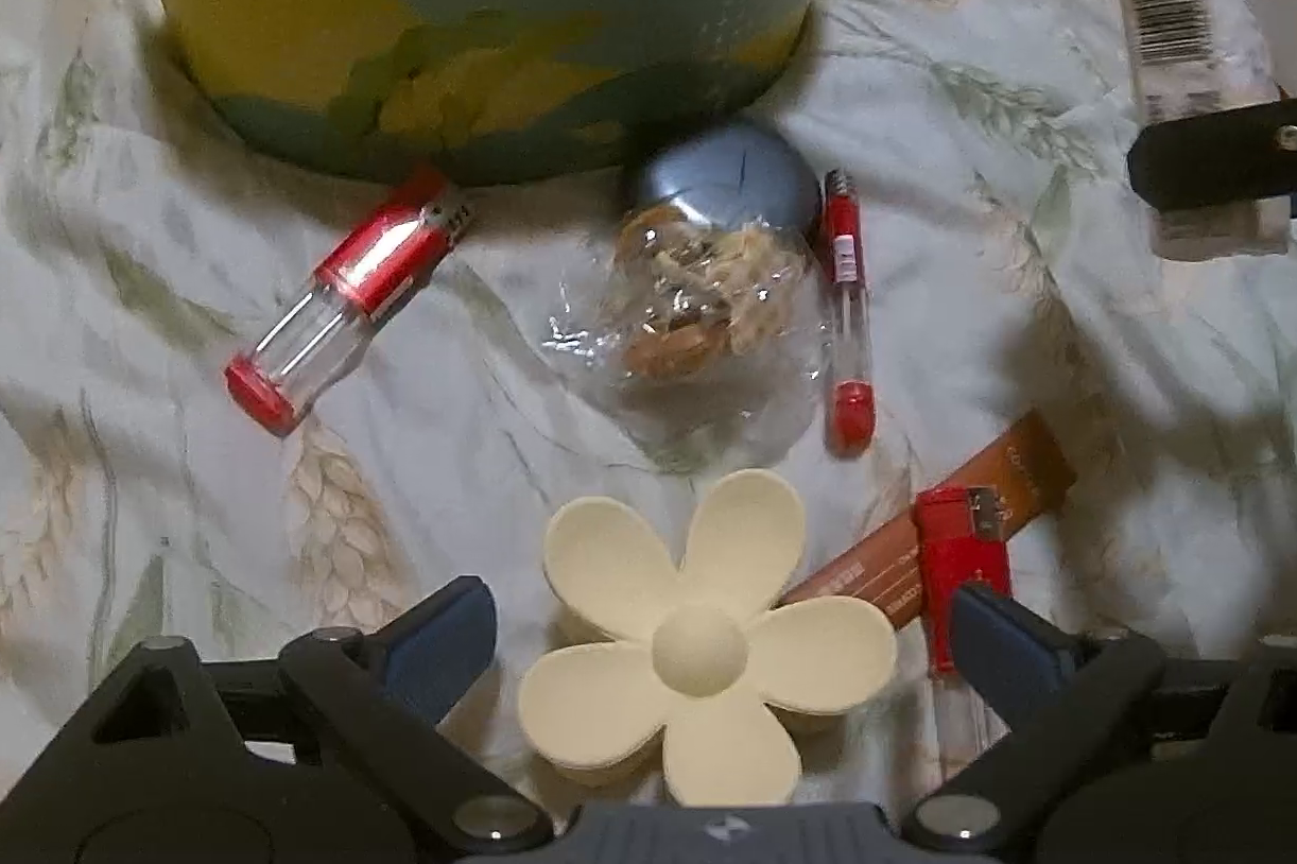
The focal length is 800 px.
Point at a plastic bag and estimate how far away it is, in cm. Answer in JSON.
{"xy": [693, 338], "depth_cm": 18.3}
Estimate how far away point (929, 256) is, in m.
0.240
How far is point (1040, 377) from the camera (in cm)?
23.0
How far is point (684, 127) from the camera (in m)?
0.234
